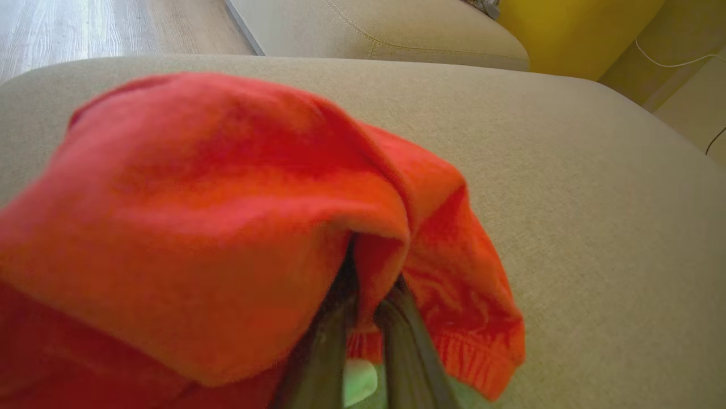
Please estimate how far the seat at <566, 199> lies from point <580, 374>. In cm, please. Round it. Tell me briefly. The straight-line distance between the seat at <566, 199> and point <580, 374> is 15 centimeters.
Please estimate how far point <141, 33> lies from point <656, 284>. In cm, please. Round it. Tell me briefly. The straight-line distance between point <141, 33> and point <656, 284> is 133 centimeters.
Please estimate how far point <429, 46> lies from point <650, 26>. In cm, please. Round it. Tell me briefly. The straight-line distance between point <429, 46> and point <650, 26> is 67 centimeters.
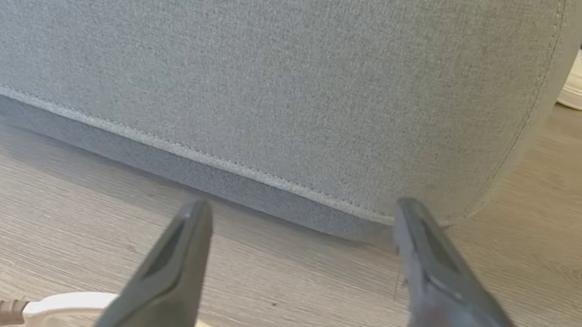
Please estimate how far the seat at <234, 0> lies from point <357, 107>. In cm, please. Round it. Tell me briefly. The straight-line distance between the seat at <234, 0> and point <357, 107> is 10 centimeters.
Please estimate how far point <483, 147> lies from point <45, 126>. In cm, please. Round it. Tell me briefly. The straight-line distance between point <483, 147> and point <45, 126> is 39 centimeters.
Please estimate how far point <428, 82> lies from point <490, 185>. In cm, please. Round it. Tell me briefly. The straight-line distance between point <428, 82> and point <490, 185> is 12 centimeters.
